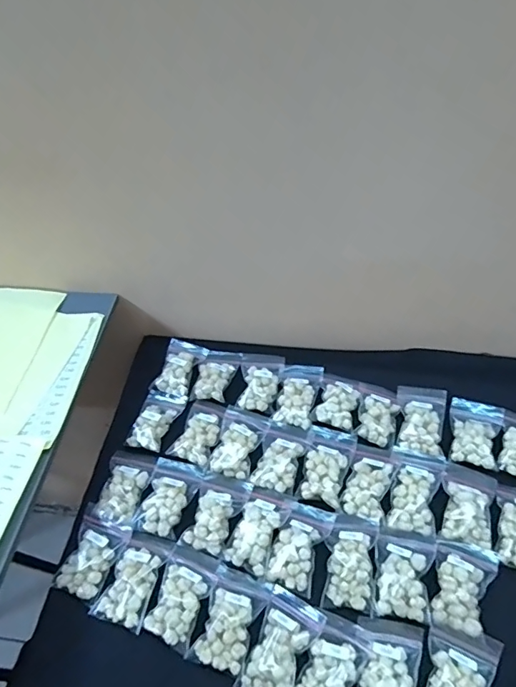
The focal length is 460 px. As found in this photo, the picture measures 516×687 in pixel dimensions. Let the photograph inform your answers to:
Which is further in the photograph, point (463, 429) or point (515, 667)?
point (463, 429)

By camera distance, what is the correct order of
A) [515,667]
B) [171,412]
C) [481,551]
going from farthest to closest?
[171,412], [481,551], [515,667]

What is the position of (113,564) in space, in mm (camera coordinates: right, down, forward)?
(-125, 192, 396)

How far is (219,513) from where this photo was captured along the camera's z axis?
41.4cm

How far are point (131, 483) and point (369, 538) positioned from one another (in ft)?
0.739

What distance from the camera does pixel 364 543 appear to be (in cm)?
38.7

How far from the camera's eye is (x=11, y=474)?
0.384 m

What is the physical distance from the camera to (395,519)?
40.9cm

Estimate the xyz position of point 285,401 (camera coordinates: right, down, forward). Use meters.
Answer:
(0.029, 0.062, 0.487)

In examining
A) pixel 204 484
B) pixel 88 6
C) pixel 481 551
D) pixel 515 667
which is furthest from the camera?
pixel 204 484

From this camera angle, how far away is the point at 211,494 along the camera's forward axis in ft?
1.384

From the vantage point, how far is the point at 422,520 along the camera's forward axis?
403 millimetres

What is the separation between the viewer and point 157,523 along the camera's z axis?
417 mm

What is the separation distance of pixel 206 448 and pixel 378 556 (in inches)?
7.35

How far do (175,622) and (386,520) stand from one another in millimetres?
198

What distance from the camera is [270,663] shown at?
0.343m

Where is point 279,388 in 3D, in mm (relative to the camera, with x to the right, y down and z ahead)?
(23, 50, 506)

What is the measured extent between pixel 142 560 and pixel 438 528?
26.0cm

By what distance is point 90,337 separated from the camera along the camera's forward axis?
485 mm

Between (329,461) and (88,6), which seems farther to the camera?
(329,461)

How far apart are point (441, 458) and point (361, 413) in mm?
86

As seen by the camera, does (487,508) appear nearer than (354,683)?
No
